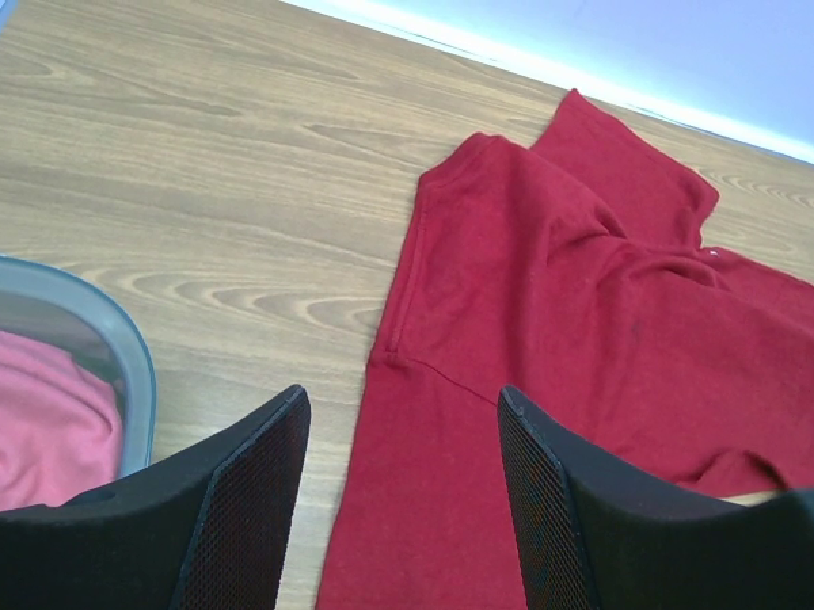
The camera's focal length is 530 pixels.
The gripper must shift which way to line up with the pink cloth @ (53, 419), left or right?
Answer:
left
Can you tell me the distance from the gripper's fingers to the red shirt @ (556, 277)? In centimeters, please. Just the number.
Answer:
31.0
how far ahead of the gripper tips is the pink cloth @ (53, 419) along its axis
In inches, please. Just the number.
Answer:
2.0
